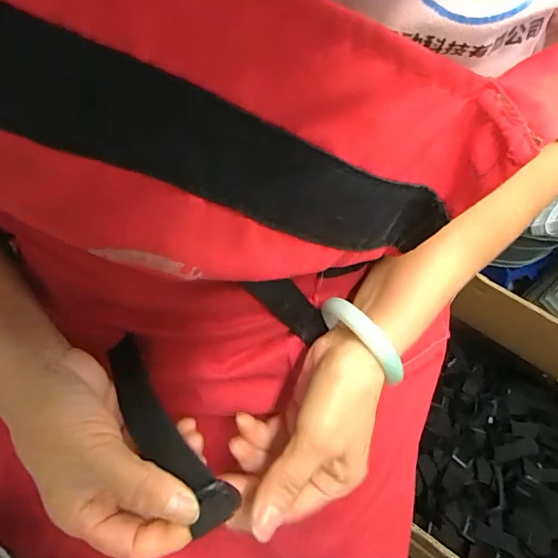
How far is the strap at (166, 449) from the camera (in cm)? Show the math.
Edges: (110, 351), (221, 524)
True span ≈ 12.3 cm
Span in pixels = √((221 − 110)² + (524 − 351)²) = 206 px
Focal length ≈ 440 px
Distance = focal length × true span ÷ span in pixels = 440 × 12.3 ÷ 206 = 26.3 cm
